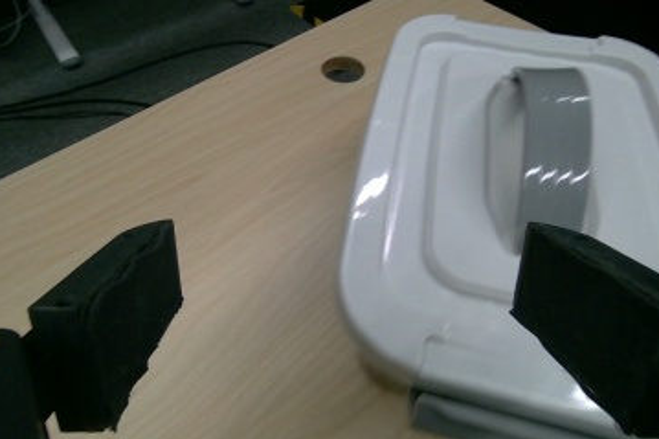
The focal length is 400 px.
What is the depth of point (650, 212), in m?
0.206
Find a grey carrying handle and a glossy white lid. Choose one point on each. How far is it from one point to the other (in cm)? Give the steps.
Grey carrying handle: pixel (553, 87), depth ≈ 20.9 cm
Glossy white lid: pixel (430, 263), depth ≈ 18.2 cm
Difference across the image ≈ 11.6 cm
Depth difference = 20.9 - 18.2 = 2.7 cm
Total distance = √(difference across the image² + depth difference²) = √(11.6² + 2.7²) = 11.9 cm
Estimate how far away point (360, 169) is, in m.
0.202
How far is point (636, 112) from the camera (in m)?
0.241
